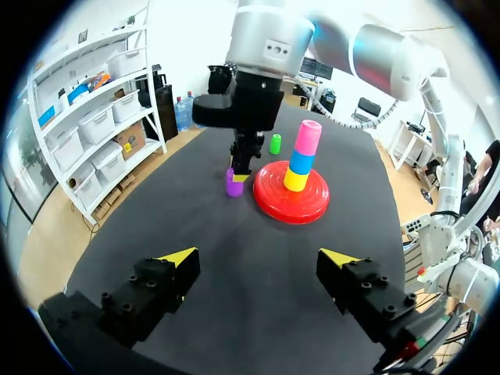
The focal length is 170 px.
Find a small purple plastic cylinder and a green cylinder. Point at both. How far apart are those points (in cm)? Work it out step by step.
Small purple plastic cylinder: at (233, 187), depth ~ 32.4 cm
Green cylinder: at (275, 146), depth ~ 44.8 cm
Difference across the image ~ 15.3 cm
Depth difference = 44.8 - 32.4 = 12.4 cm
Straight-line distance = sqrt(difference across the image**2 + depth difference**2) = sqrt(15.3**2 + 12.4**2) = 19.7 cm
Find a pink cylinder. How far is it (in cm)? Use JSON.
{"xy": [309, 130], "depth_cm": 24.0}
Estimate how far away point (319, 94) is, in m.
1.899
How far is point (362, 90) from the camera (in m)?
1.799
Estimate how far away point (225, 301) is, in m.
0.202
